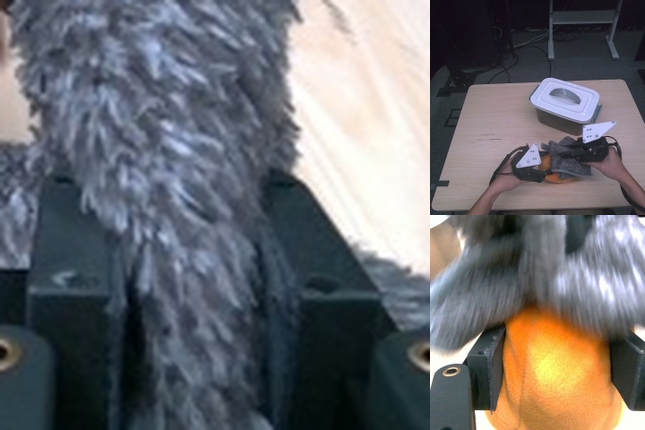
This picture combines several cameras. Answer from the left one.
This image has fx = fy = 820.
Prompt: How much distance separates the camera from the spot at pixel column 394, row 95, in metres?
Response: Approximately 0.360m

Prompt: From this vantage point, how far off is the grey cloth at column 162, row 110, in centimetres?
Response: Approximately 8.5cm

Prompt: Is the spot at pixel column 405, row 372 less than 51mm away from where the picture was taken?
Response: No

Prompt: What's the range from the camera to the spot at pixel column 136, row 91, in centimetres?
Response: Approximately 8.4cm

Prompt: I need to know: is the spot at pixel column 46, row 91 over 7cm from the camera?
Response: Yes

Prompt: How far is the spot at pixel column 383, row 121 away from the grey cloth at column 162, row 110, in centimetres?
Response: Approximately 27.6cm

